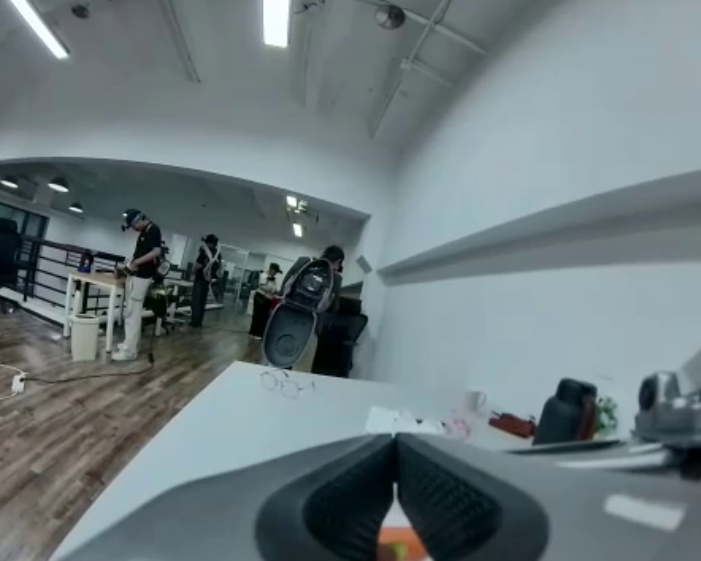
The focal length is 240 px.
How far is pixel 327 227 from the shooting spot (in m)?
4.486

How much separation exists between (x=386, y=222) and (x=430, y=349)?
169.2 centimetres

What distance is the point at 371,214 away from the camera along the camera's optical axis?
2.663 meters

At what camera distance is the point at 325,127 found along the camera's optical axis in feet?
8.784

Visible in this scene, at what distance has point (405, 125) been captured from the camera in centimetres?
242.4

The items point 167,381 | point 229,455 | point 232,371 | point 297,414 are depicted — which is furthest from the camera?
point 167,381

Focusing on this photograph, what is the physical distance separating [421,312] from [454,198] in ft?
2.609

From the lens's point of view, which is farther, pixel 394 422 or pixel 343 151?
pixel 343 151

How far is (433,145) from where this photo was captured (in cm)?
181.6

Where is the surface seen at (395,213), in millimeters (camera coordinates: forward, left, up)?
(2379, -443, 689)

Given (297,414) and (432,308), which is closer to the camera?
(297,414)

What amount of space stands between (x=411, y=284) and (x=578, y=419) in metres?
1.641

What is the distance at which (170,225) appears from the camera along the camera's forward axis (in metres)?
4.091

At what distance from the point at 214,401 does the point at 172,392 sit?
1630mm

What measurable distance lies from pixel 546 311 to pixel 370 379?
6.189 feet

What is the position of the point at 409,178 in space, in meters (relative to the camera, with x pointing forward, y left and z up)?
(2.208, -0.547, 0.998)

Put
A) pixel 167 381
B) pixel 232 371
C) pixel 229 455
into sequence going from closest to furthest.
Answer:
pixel 229 455 < pixel 232 371 < pixel 167 381

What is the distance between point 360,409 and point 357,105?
3.026 metres

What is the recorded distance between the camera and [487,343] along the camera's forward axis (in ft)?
3.022

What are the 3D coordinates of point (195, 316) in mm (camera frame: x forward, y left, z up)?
(3834, 2681, -544)

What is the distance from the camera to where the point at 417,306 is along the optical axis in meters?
1.698

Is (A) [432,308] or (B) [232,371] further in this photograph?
(A) [432,308]

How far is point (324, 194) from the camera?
2601 millimetres
